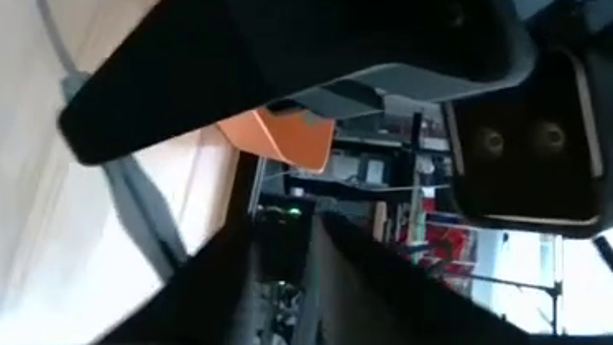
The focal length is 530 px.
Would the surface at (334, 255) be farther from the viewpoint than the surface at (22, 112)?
no
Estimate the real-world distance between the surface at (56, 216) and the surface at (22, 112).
approximately 5.4 centimeters
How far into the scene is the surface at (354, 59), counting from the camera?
approximately 9.4 centimeters
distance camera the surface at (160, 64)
approximately 8.7 centimeters
